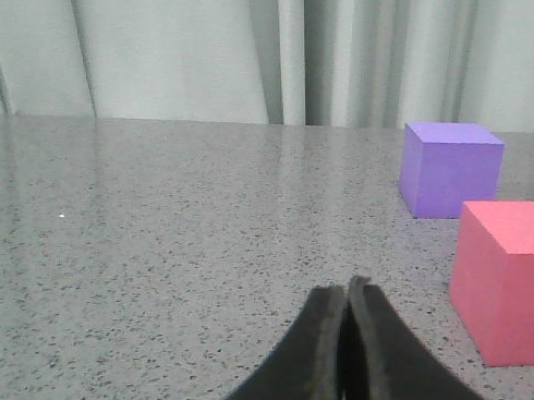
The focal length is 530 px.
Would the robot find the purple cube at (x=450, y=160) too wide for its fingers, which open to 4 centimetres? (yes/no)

Yes

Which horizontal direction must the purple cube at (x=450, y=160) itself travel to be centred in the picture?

left

